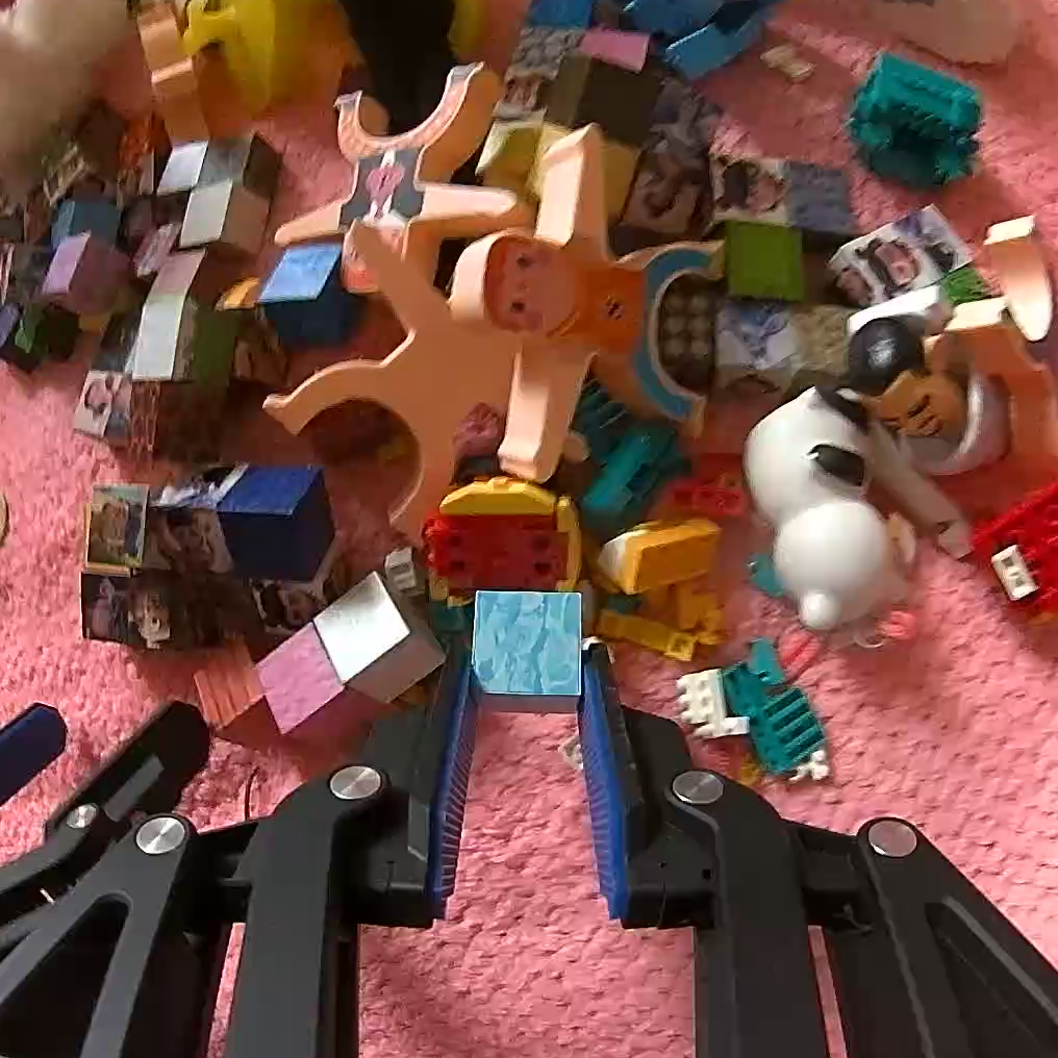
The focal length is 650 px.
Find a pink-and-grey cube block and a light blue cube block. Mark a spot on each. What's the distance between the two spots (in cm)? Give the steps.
Pink-and-grey cube block: at (345, 660), depth ≈ 14.1 cm
Light blue cube block: at (527, 655), depth ≈ 11.7 cm
Difference across the image ≈ 4.3 cm
Depth difference = 14.1 - 11.7 = 2.4 cm
Total distance = sqrt(difference across the image^2 + depth difference^2) = sqrt(4.3^2 + 2.4^2) = 4.9 cm
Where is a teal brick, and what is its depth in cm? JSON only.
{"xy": [917, 119], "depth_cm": 13.6}
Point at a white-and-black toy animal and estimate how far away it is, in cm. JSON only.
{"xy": [829, 504], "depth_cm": 13.1}
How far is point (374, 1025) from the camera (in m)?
0.14
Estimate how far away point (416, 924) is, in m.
0.07
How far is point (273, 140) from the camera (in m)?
0.19
